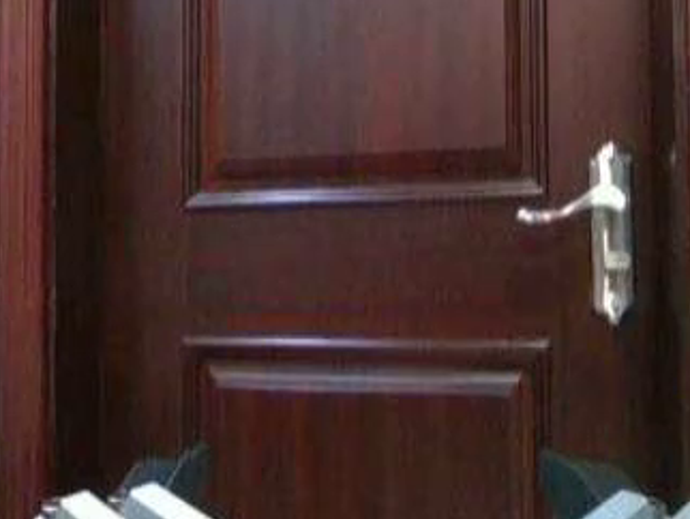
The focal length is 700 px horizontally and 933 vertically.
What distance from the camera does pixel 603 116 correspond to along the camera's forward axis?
29.94 inches

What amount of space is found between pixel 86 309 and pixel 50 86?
0.206m

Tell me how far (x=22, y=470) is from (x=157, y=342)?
0.610 feet

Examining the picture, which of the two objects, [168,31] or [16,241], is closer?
[16,241]

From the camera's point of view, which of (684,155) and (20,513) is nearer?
(684,155)

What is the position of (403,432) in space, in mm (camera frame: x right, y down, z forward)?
(67, 149, 806)

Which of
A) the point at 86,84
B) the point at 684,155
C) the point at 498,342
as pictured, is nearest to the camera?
the point at 684,155

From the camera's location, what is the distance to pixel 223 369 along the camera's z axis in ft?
2.794

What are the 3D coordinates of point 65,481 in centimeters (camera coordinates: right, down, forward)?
(-33.0, 19.6, 81.7)

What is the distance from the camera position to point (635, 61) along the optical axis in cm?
75.3

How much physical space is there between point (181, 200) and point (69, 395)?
0.717 ft

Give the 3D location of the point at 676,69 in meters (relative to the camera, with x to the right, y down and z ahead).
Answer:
(0.324, -0.140, 0.679)

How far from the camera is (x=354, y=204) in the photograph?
819mm

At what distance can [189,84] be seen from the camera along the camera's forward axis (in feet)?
2.833

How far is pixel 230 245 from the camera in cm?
85.0

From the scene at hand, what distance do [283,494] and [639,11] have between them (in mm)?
577

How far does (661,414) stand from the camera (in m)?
0.725

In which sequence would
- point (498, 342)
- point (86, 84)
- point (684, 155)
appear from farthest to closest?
point (86, 84)
point (498, 342)
point (684, 155)

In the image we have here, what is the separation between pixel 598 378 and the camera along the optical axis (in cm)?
76.1

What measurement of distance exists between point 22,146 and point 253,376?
1.107ft

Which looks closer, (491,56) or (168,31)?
(491,56)

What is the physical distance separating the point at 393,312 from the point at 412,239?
0.067 meters

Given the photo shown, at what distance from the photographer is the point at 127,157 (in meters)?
0.878
